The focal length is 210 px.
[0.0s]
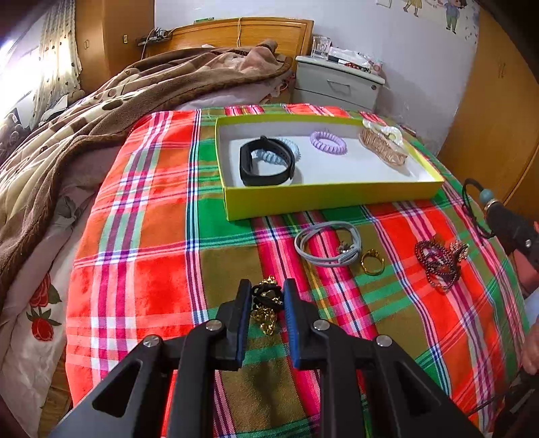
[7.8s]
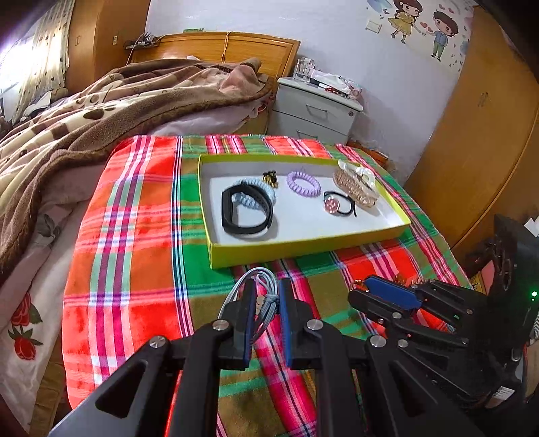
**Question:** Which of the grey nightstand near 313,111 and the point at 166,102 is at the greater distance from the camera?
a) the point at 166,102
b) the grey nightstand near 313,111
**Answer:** b)

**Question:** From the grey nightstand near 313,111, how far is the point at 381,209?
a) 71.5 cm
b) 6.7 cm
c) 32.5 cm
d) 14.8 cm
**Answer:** a)

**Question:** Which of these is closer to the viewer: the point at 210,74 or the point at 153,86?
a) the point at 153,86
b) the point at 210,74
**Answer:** a)

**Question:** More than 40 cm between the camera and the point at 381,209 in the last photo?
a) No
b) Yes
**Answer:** a)

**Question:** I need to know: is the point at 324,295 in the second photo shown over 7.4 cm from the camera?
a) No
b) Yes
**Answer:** b)

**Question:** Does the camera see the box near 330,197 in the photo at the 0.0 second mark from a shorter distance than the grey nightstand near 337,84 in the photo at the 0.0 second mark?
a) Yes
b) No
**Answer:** a)

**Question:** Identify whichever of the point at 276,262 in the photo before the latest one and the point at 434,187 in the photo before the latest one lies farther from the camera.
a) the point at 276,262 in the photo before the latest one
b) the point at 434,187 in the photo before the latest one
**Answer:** b)

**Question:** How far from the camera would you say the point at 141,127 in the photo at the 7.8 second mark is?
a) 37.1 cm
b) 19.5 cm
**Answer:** a)

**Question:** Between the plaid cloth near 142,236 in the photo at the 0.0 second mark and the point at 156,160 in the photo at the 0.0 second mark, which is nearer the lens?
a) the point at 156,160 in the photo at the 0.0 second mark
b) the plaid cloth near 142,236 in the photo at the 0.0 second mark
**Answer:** b)

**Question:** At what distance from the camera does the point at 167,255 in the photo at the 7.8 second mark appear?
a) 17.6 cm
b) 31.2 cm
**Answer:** a)

